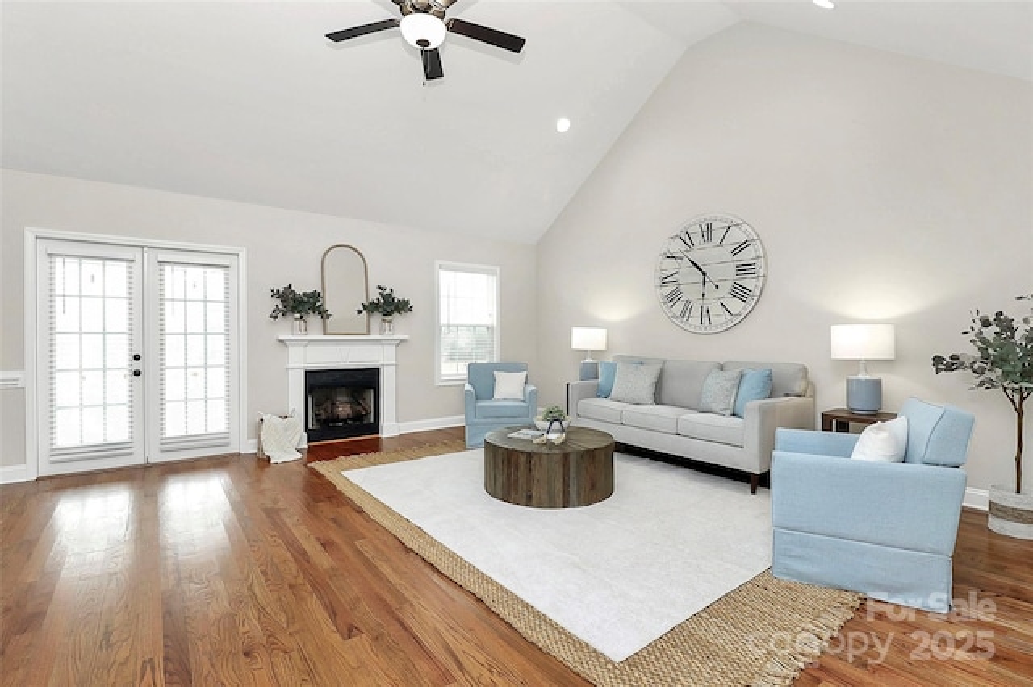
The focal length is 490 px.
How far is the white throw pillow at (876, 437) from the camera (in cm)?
250.0
